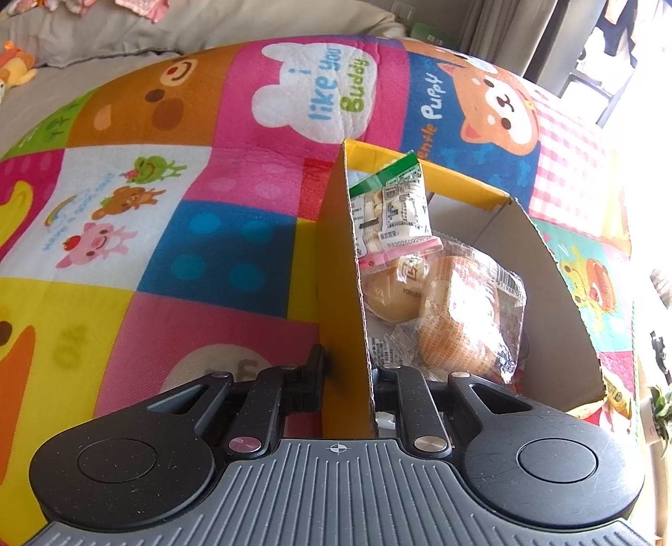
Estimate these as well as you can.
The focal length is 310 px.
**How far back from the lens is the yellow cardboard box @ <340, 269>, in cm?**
Maybe 15.2 cm.

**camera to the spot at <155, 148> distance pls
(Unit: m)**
0.269 m.

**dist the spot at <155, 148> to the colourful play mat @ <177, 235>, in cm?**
Roughly 14.4 cm.

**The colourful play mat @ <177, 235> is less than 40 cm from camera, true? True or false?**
true

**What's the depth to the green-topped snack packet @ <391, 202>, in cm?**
It's 19.0 cm away.

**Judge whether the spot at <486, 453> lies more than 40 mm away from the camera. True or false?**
true

